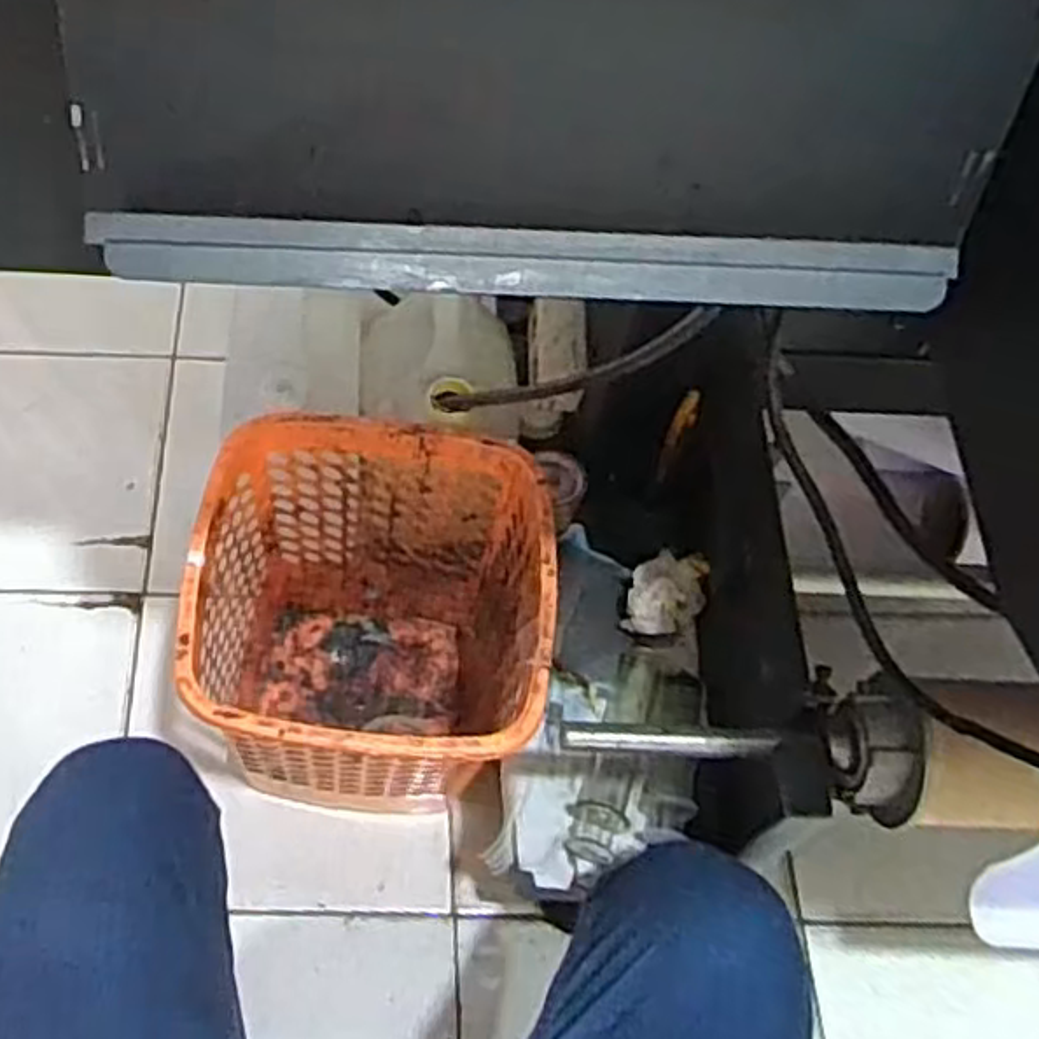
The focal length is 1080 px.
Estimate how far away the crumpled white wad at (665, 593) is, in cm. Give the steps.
Endpoints: (625, 594), (705, 593)
Physical span ≈ 6.5 cm
Span in pixels = √((705 − 625)² + (594 − 593)²) = 80 px
Depth = focal length × physical span ÷ span in pixels = 1080 × 6.5 ÷ 80 = 87.8 cm
